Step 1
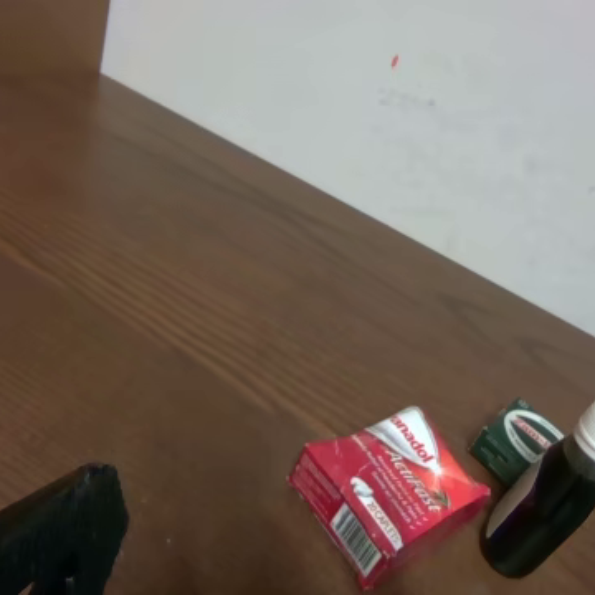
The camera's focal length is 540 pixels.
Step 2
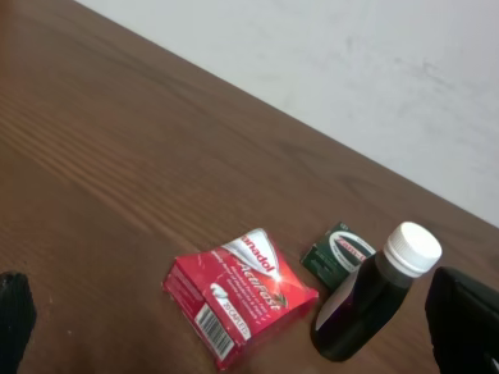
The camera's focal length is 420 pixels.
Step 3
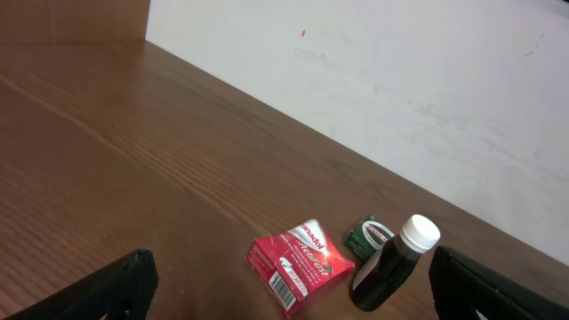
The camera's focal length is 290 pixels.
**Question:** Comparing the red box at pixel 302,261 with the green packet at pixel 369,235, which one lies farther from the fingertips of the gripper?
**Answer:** The green packet

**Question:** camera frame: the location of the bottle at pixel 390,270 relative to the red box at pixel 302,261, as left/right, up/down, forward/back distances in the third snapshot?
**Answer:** 8.3 centimeters to the right, 0.9 centimeters down, 0.1 centimeters back

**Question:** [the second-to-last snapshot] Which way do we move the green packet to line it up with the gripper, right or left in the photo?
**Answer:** Left

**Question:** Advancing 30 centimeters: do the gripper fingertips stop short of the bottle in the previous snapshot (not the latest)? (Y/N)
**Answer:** N

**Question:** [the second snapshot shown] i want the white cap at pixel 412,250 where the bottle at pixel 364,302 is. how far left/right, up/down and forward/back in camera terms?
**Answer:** 2.4 centimeters to the left, 3.9 centimeters down, 1.8 centimeters forward

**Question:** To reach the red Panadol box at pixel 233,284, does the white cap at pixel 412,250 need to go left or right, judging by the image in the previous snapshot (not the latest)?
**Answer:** Left

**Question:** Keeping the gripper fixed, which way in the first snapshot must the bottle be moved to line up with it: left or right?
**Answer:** Left

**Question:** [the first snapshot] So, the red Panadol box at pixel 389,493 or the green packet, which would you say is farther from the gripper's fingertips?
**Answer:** The green packet

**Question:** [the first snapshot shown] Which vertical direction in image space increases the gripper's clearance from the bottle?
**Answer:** Up

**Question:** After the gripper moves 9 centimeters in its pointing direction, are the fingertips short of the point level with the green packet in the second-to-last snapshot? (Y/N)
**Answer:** Y

